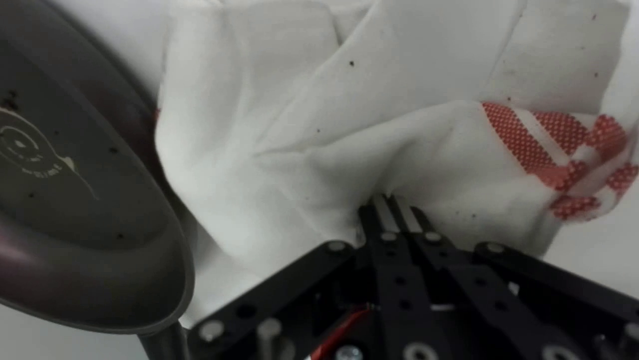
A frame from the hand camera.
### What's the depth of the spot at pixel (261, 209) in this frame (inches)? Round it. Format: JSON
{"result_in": 7}

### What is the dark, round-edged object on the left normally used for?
Cooking or frying food

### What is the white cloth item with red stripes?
A kitchen towel

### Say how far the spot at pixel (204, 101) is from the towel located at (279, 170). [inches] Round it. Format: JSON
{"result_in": 2}

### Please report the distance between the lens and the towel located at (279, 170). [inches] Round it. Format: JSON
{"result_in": 7}

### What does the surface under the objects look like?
A plain, whitish surface

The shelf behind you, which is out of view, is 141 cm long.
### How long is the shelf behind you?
The shelf behind me is 141 cm long.

